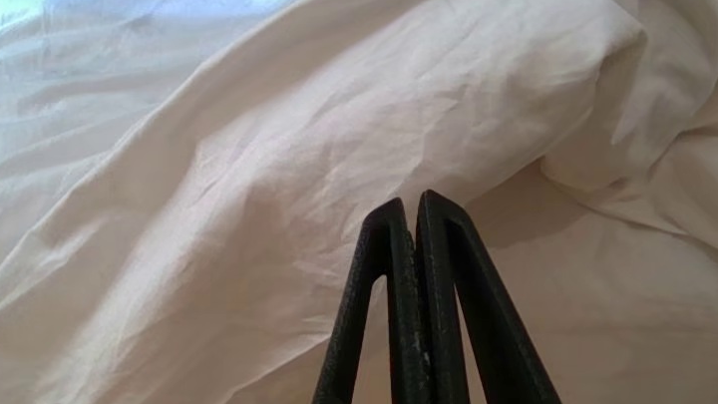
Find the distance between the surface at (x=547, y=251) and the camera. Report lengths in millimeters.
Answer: 398 millimeters
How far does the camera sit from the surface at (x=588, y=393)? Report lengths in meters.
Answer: 0.417 meters
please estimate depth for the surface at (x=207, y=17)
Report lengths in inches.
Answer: 20.3 inches
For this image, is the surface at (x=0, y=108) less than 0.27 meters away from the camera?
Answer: no
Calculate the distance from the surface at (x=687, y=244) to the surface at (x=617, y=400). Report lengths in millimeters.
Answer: 110 millimeters
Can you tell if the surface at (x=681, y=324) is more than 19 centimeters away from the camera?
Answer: yes
